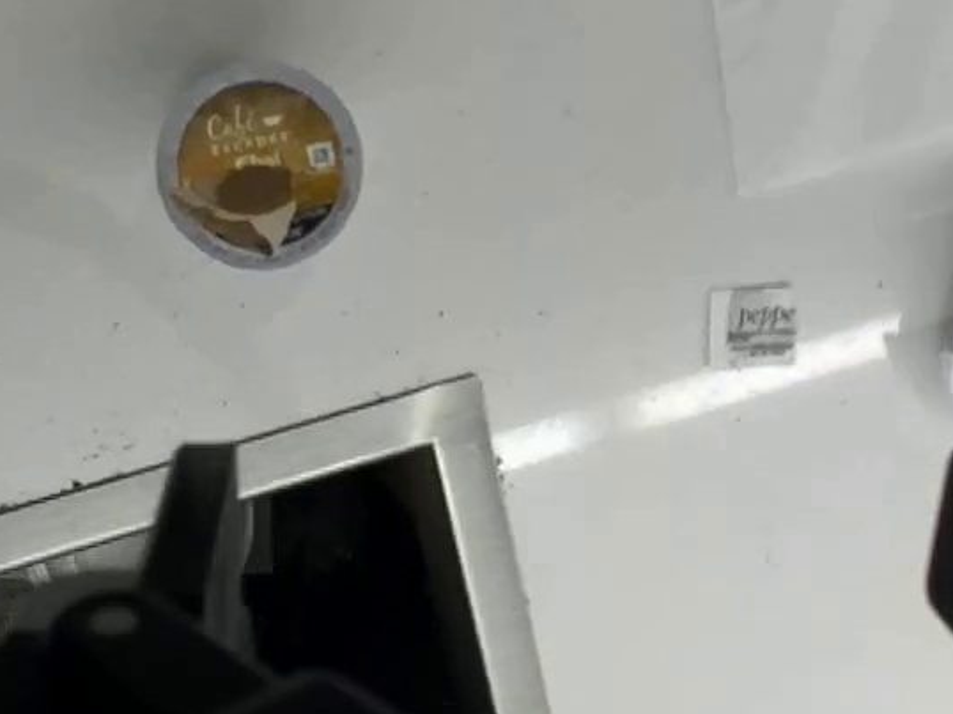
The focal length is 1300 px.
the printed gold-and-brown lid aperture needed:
49 mm
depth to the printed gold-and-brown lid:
313 mm
